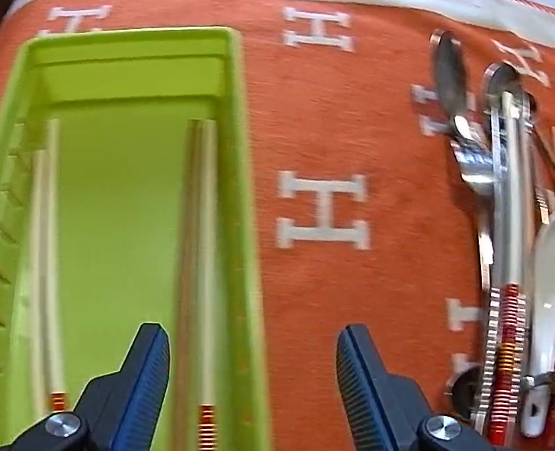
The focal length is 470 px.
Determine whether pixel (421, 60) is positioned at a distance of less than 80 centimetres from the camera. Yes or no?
yes
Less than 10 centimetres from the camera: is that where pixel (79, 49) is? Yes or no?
no
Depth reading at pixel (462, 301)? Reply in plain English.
Estimated at 22.7 centimetres.
